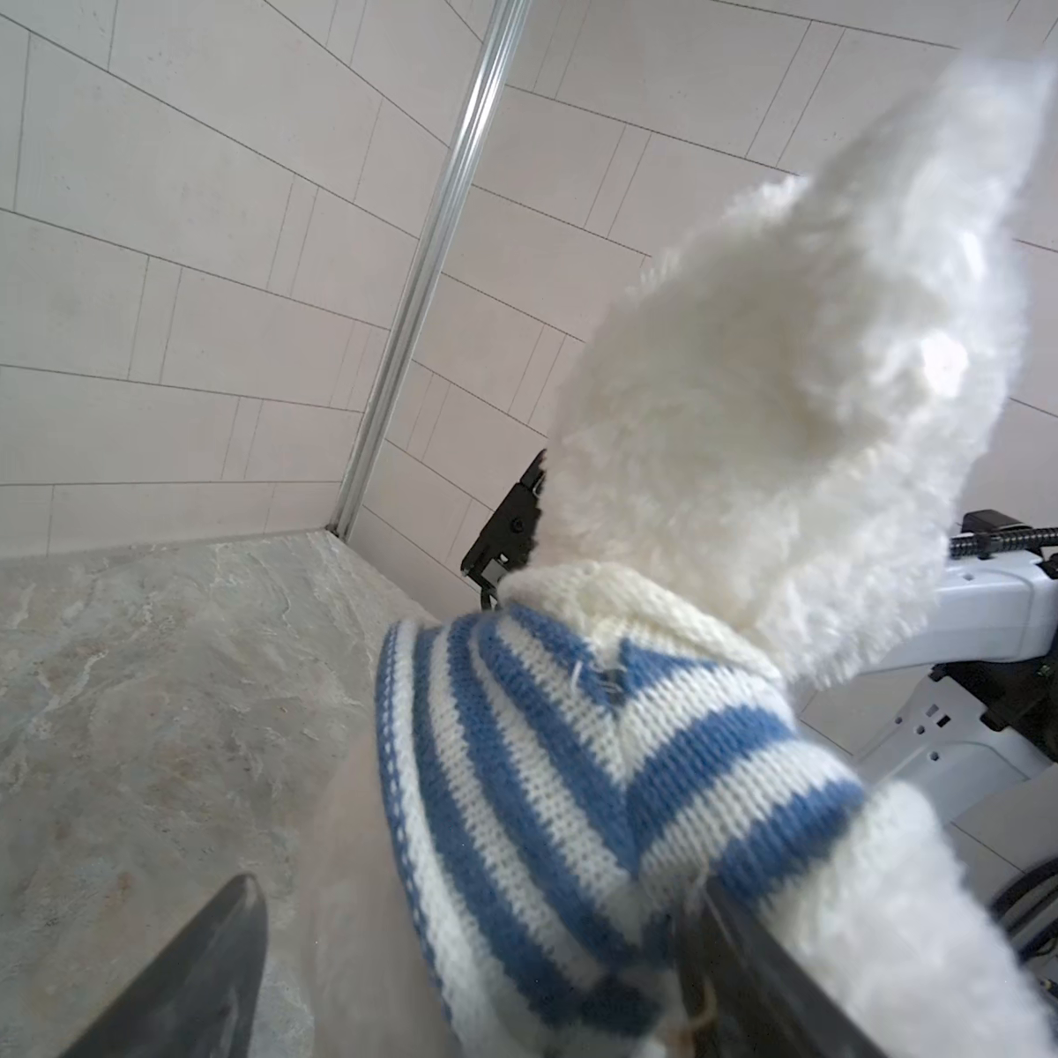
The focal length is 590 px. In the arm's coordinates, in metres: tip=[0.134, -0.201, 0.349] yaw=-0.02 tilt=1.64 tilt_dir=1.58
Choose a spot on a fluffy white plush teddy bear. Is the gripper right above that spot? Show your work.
Fluffy white plush teddy bear: at (588, 758)
Going straight down, the gripper lands at: (451, 927)
Error right in the image: about 0.013 m
Error up in the image: about 0.012 m
Image right, in the arm's axes = (cos(yaw), sin(yaw)) = (cos(-0.02), sin(-0.02)) = (1.000, -0.020)
Image up, in the arm's axes = (-sin(yaw), cos(yaw)) = (0.020, 1.000)
Move = error right * image right + error up * image up = 0.013 * (1.000, -0.020) + 0.012 * (0.020, 1.000) = (0.013, 0.012) m
New position = tip + move = (0.134, -0.201) + (0.013, 0.012) = (0.147, -0.189) m
Distance to move = sqrt(0.013^2 + 0.012^2) = 0.018 m
Lined up (within 0.02 m)? 0.018 < 0.02, so yes
